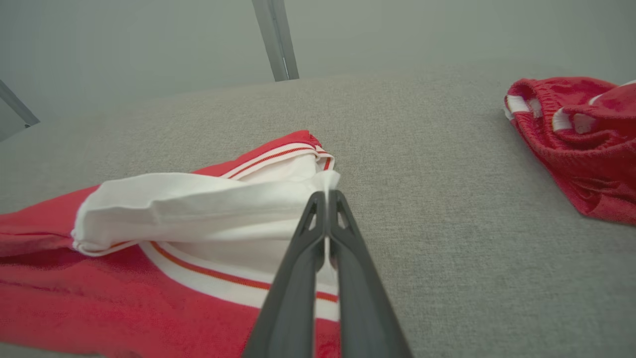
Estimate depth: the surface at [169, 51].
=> about 68.3 centimetres
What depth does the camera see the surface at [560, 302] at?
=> about 12.5 centimetres
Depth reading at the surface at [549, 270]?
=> about 13.7 centimetres
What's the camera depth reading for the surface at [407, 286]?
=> about 14.2 centimetres
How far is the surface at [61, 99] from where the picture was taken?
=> about 81.4 centimetres
